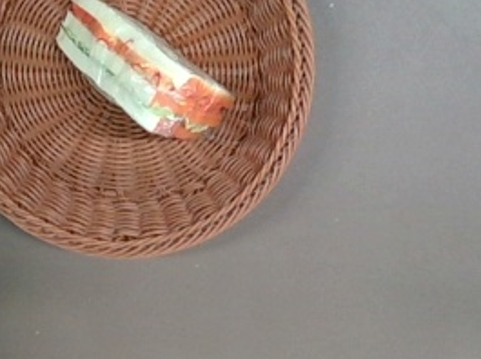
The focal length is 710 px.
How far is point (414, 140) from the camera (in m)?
0.59
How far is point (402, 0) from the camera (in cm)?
57.1
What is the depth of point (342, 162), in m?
0.60
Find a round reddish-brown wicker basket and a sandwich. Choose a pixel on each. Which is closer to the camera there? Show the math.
Round reddish-brown wicker basket: pixel (24, 138), depth ≈ 59.3 cm
Sandwich: pixel (140, 66), depth ≈ 48.1 cm
Depths: 48.1 < 59.3
Answer: sandwich
